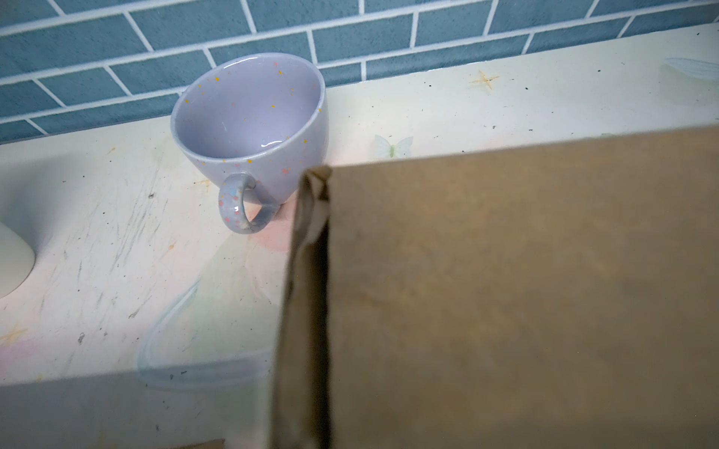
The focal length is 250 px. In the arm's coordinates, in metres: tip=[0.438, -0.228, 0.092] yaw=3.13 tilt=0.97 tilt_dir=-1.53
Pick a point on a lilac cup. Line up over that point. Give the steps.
Lilac cup: at (249, 128)
Going straight down, the gripper lands at: (355, 391)
Gap right in the image ≈ -0.101 m
Gap up in the image ≈ 0.217 m
Image right, in the arm's axes = (cos(yaw), sin(yaw)) = (cos(3.13), sin(3.13)) = (-1.000, 0.012)
Image up, in the arm's axes = (-sin(yaw), cos(yaw)) = (-0.012, -1.000)
Move = gap right · image right + gap up · image up = -0.101 · (-1.000, 0.012) + 0.217 · (-0.012, -1.000) = (0.098, -0.218) m
New position = tip + move = (0.438, -0.228) + (0.098, -0.218) = (0.536, -0.446) m
Distance to move = √(0.098² + (-0.218)²) = 0.239 m
Lined up before the move (within 0.02 m)? 0.239 ≥ 0.02, so no
